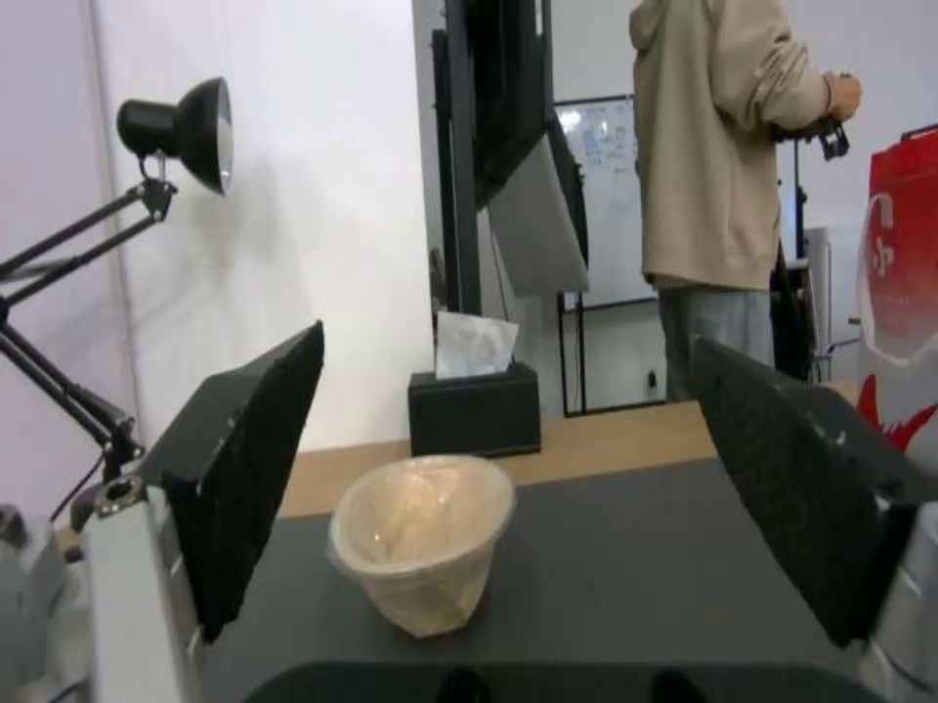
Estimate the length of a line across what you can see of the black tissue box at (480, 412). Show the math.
Physical span ≈ 19.7 cm
Endpoints: (409, 417), (539, 408)
Span in the image = √((539 − 409)² + (417 − 408)²) = 130 px
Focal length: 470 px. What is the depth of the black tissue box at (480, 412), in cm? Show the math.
Distance from the camera = focal length × physical span ÷ span in the image = 470 × 19.7 ÷ 130 = 71.2 cm
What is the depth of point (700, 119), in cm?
123.1
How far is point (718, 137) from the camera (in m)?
1.210
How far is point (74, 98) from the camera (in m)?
0.776
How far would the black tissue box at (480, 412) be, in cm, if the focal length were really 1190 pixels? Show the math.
Distance from the camera = focal length × physical span ÷ span in the image = 1190 × 19.7 ÷ 130 = 180.3 cm
